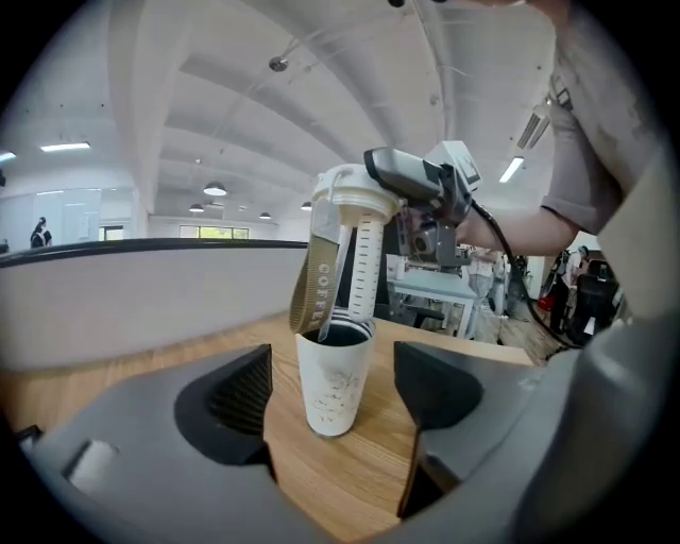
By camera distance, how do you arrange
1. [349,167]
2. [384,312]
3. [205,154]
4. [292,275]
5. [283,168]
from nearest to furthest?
[349,167]
[292,275]
[384,312]
[205,154]
[283,168]

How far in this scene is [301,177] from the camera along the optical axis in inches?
213.14

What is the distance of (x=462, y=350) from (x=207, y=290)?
2.383 feet

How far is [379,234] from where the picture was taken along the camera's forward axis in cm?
13.9

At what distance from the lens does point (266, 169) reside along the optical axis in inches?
178.31

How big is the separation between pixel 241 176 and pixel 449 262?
627.8 cm

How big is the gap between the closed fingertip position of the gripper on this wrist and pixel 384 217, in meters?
0.107

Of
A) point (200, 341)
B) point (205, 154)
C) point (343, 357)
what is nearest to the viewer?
point (343, 357)

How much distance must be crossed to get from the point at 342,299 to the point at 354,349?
0.651m

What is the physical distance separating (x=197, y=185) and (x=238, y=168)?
1.895 meters

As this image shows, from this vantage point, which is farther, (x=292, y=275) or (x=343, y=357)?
(x=292, y=275)

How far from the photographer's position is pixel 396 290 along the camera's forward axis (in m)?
1.195

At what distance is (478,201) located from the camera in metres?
3.686

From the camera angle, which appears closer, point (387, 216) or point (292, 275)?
point (387, 216)

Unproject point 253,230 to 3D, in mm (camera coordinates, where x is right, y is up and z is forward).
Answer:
(-3238, 1539, 5648)

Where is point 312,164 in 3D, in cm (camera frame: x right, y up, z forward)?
(-82.2, 348.6, 468.2)

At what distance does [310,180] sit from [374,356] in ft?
21.302

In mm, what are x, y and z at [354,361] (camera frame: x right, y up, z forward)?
(16, -87, 140)

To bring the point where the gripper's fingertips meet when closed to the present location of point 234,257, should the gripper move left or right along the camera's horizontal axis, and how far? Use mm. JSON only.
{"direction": "left", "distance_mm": 319}

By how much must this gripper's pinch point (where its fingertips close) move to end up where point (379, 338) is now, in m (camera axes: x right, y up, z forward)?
(0.114, -0.145, 0.327)

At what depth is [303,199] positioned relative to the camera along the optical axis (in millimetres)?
6004

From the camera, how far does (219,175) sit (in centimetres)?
414.9

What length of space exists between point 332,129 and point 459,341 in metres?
4.420

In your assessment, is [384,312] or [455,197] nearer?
[455,197]

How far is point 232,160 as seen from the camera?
12.141 feet

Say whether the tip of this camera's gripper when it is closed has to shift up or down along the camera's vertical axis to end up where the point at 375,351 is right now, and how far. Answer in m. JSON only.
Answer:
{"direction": "down", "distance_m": 0.154}

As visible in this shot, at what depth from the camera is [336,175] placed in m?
0.113
